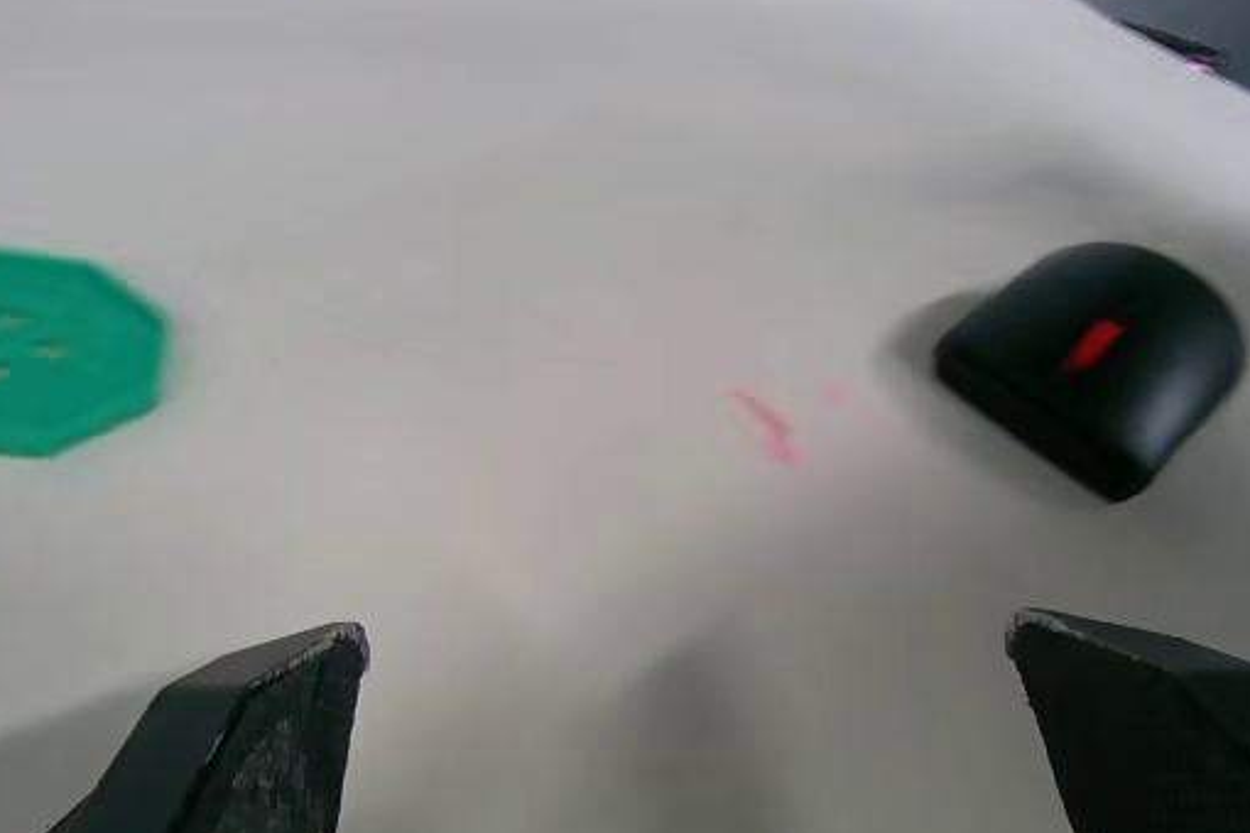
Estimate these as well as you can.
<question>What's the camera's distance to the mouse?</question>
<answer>Approximately 222 mm</answer>
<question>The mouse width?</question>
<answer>Approximately 56 mm</answer>
